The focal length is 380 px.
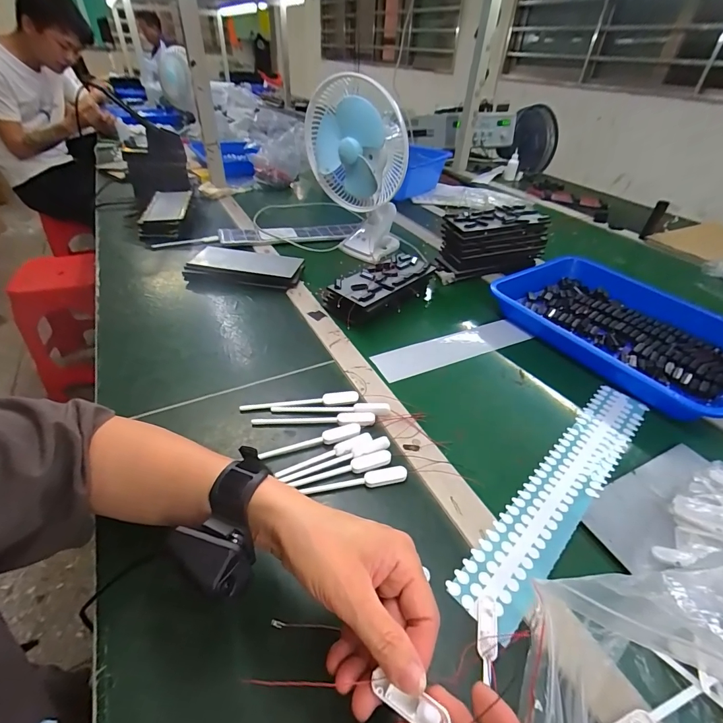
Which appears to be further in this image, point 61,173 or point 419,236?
point 61,173

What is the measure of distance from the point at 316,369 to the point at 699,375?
54.2cm

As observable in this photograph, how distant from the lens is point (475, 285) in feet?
2.44

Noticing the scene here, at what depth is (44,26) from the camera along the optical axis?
1.28 m

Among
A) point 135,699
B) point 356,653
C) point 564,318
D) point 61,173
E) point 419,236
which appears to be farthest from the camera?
point 61,173

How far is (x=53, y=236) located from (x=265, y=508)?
2.11 meters

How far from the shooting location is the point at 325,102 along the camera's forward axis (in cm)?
65.0

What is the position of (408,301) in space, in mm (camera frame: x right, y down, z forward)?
(81, -103, 642)

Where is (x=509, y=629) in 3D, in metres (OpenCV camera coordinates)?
(0.117, 0.212, 0.297)

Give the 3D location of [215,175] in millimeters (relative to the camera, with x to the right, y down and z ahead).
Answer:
(-415, -527, 1068)

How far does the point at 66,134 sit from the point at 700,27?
2631mm

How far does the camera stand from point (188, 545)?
265 mm

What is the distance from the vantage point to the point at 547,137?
1588 millimetres

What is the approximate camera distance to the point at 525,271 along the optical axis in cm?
69.0

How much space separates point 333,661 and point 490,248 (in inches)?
27.29

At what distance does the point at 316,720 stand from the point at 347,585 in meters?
0.12

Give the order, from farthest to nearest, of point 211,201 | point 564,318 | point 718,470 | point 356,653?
point 211,201 → point 564,318 → point 718,470 → point 356,653

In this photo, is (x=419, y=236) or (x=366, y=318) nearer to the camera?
(x=366, y=318)

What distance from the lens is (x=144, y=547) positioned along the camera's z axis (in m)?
0.32

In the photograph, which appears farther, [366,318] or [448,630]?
[366,318]

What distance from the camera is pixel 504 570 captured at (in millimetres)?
333

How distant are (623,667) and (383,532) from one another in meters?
0.22

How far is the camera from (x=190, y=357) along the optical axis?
532mm
